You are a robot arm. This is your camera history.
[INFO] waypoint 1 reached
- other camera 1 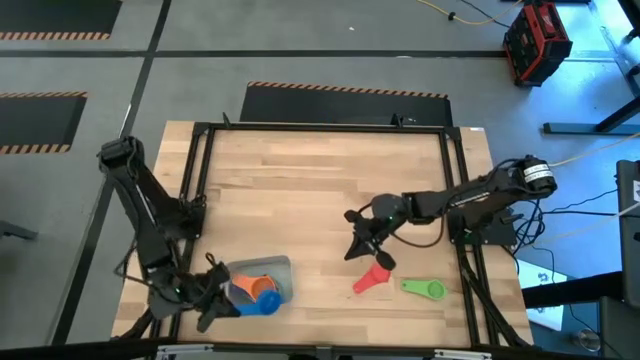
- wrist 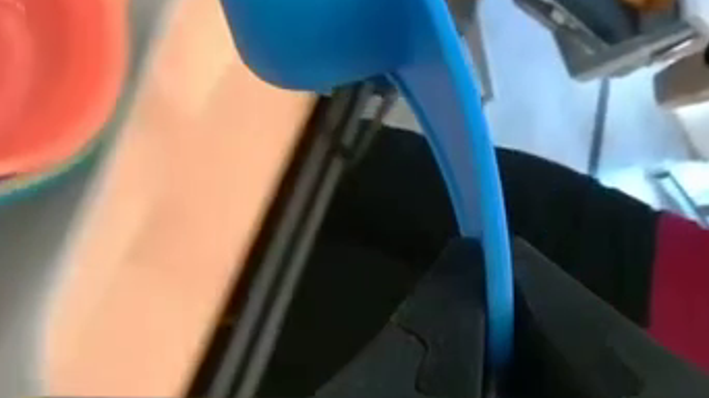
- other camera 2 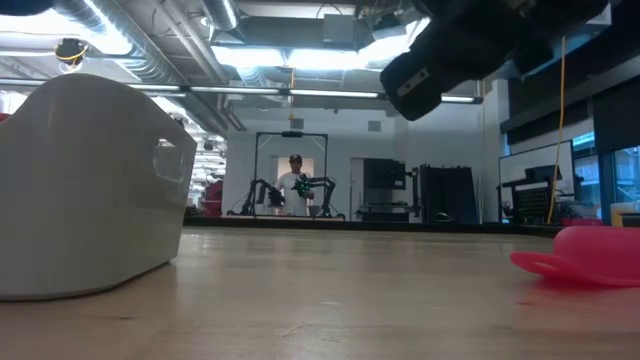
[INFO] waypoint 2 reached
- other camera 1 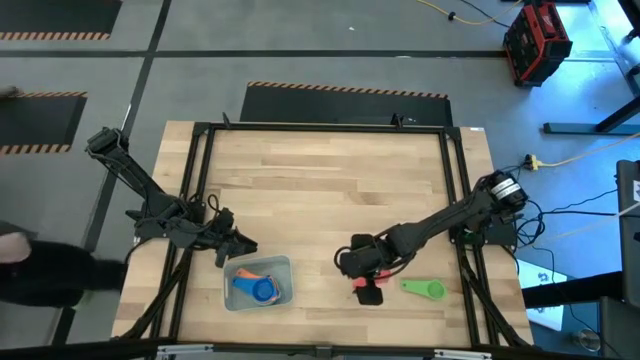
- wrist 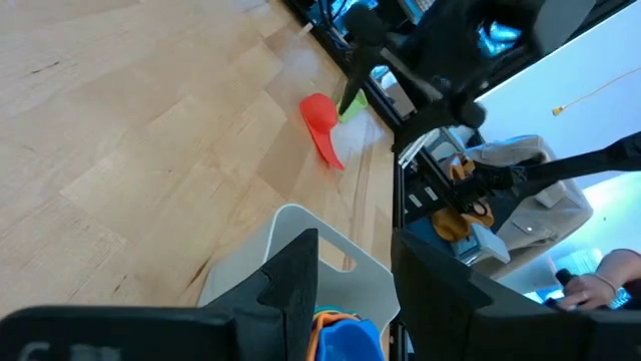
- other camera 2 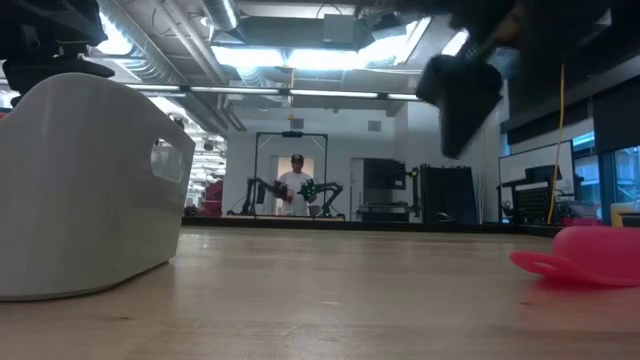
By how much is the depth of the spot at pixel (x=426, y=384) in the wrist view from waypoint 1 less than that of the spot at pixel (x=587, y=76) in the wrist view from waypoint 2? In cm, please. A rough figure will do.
256 centimeters
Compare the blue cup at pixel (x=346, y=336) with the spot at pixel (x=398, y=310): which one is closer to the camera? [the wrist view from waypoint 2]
The blue cup at pixel (x=346, y=336)
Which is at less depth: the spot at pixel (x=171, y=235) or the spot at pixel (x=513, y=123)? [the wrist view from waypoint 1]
The spot at pixel (x=171, y=235)
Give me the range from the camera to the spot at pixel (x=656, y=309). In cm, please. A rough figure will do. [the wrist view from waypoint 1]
62 centimeters
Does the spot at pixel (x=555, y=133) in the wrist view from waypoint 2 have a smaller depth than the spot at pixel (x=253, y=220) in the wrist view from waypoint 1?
No
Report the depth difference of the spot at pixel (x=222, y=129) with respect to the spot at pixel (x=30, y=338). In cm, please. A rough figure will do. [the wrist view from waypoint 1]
13 centimeters
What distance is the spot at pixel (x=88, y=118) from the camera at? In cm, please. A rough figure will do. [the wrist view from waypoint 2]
23 centimeters
